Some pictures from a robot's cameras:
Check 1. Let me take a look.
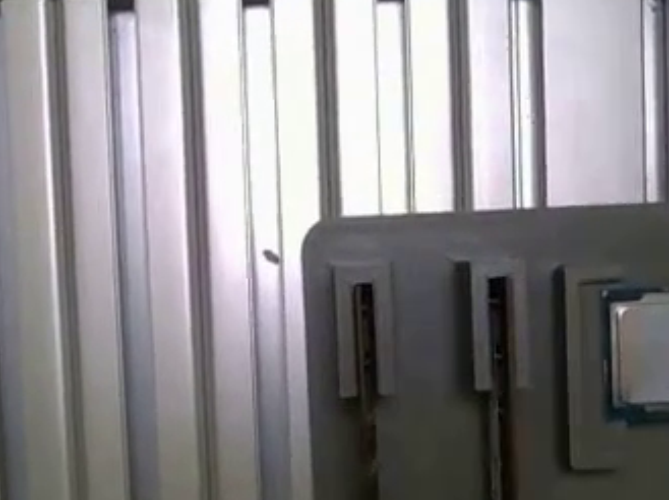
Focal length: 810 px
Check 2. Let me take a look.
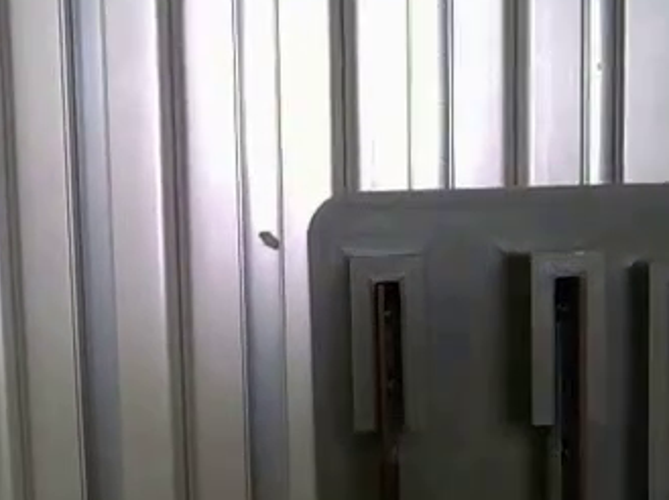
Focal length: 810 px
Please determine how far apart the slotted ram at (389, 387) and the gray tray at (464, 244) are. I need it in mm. 36mm
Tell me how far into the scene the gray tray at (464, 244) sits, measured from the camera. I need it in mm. 181mm
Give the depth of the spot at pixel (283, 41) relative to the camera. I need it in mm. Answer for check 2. 192mm
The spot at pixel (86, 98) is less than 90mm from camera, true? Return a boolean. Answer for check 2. false
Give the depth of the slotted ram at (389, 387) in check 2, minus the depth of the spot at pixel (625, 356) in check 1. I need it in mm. -46mm
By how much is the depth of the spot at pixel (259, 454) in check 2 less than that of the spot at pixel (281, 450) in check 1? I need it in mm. 49mm
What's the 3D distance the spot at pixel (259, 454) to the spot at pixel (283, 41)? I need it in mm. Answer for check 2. 97mm
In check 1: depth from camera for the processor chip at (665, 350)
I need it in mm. 222mm
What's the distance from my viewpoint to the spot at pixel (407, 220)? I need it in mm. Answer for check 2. 182mm
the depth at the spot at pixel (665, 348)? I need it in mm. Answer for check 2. 172mm
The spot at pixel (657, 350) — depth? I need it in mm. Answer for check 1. 222mm
